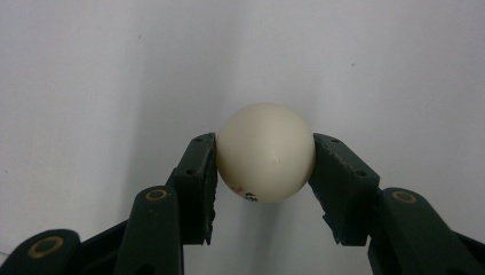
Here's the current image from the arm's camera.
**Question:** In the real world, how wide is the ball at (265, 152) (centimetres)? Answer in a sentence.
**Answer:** To fit around the ball at (265, 152), the fingers should spread 3.4 centimetres.

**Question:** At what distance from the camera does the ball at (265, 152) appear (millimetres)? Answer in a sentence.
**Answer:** From the viewpoint of this photo, the ball at (265, 152) is 76 millimetres away.

